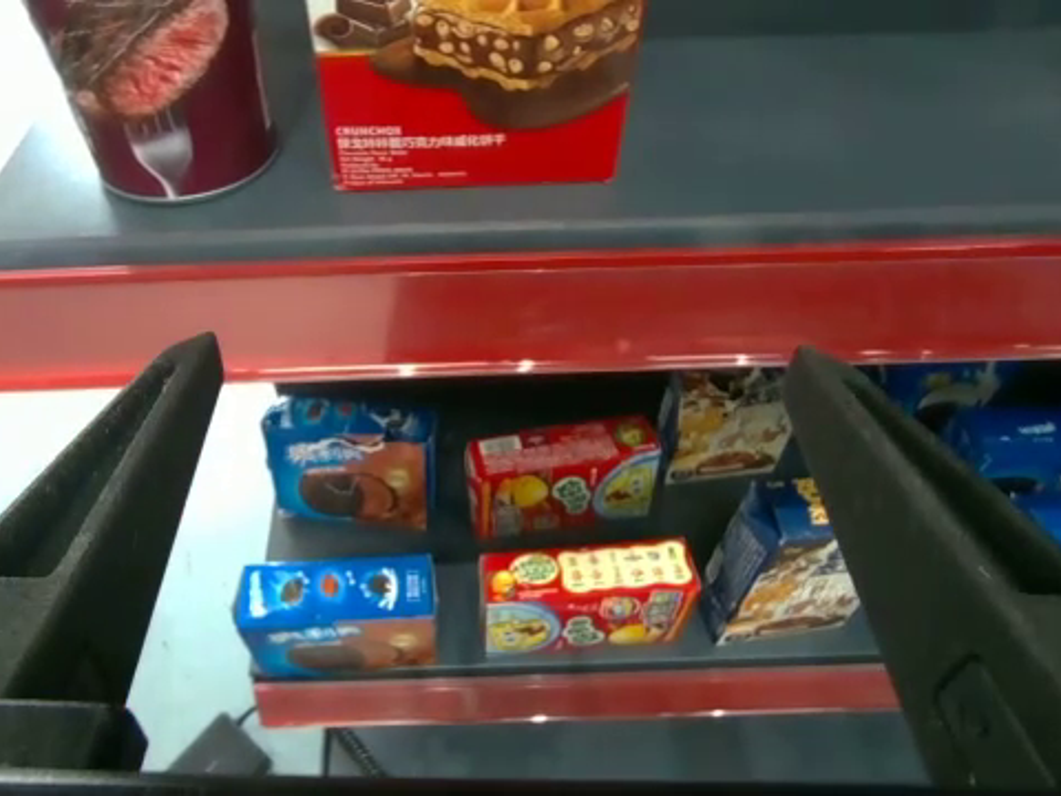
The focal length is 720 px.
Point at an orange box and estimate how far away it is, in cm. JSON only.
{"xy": [573, 598], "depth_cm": 49.5}
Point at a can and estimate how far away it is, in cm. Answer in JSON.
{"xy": [151, 56], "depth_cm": 21.2}
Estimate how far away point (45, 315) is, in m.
0.24
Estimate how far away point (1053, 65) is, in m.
0.30
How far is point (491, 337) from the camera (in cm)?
24.1
